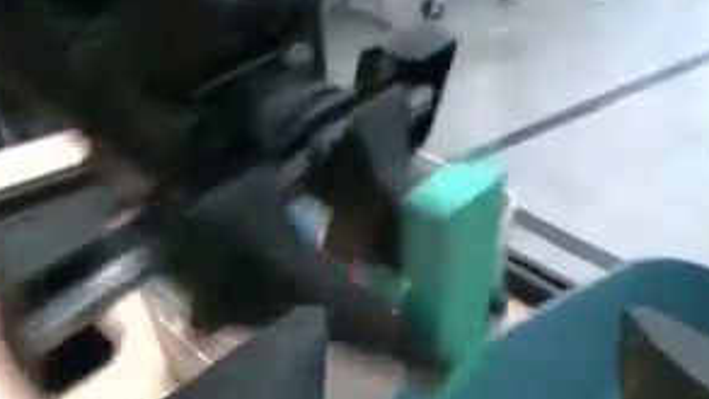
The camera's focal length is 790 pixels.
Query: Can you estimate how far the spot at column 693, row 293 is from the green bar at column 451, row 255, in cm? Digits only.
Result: 24.0
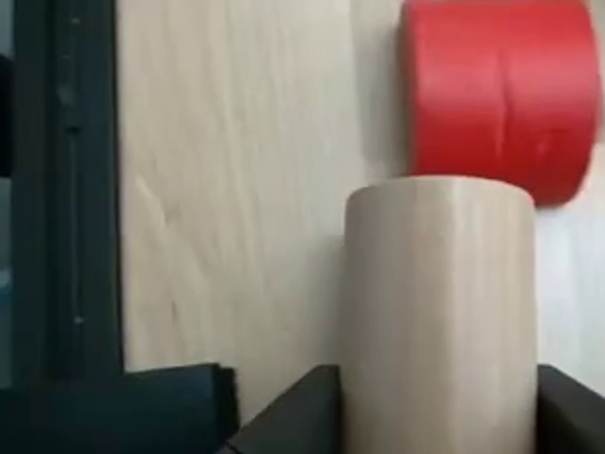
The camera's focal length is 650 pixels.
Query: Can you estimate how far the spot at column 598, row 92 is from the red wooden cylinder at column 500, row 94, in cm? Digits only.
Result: 1.6
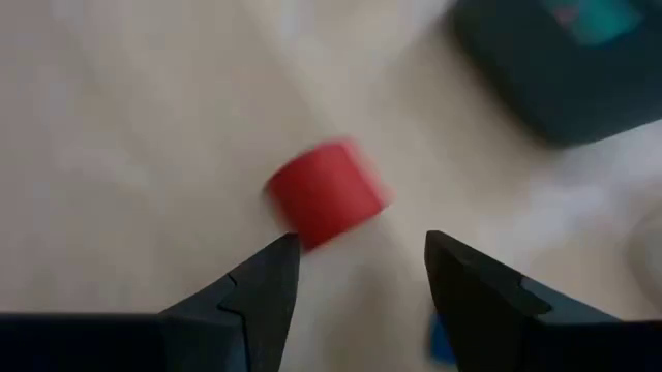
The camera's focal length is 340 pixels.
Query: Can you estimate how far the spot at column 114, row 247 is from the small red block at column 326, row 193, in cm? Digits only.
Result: 6.8
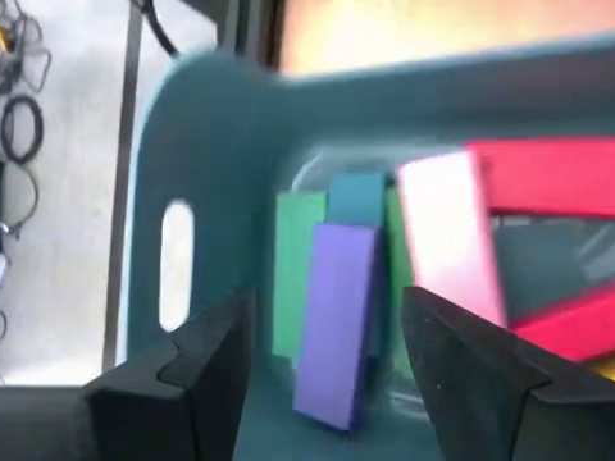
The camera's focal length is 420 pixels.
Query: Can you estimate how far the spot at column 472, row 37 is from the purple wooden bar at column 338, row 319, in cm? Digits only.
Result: 11.7
